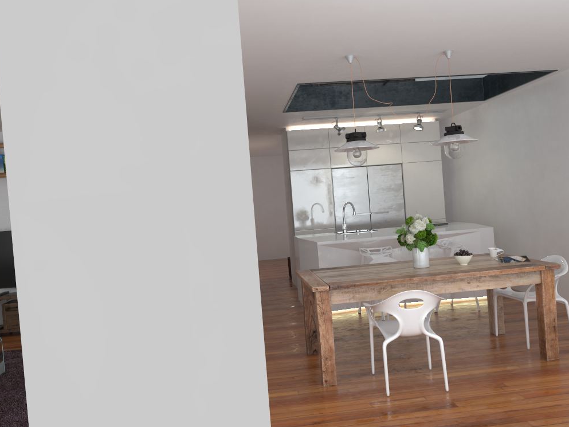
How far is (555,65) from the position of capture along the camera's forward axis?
5.05m

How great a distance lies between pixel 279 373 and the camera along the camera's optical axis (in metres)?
4.04

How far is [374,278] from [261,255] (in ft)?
28.3

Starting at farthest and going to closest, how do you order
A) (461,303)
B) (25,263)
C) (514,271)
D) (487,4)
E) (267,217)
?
(267,217) → (461,303) → (514,271) → (487,4) → (25,263)

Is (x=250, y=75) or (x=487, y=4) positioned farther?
(x=250, y=75)

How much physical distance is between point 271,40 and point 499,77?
154 inches

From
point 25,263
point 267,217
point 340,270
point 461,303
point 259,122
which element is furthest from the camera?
point 267,217

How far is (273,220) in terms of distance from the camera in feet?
40.4

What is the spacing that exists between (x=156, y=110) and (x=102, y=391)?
951 mm

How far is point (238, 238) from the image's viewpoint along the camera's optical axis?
173 cm

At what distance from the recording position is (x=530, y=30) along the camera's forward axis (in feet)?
12.6

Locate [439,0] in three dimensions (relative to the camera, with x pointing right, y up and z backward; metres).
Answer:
(0.94, 1.29, -3.09)

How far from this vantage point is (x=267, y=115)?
6647 mm

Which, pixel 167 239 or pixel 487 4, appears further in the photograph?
pixel 487 4

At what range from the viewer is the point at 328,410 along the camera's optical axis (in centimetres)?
326

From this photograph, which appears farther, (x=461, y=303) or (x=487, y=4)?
(x=461, y=303)

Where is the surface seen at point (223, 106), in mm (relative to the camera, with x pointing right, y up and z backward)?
(-205, 360, -1719)

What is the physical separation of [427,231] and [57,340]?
10.4ft

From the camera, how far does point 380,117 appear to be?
7.59m

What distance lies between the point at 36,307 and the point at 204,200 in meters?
0.65

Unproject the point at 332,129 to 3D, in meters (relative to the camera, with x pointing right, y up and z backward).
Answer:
(0.74, 1.29, -7.78)

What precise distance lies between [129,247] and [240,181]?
0.43 m

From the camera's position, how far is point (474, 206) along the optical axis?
752cm
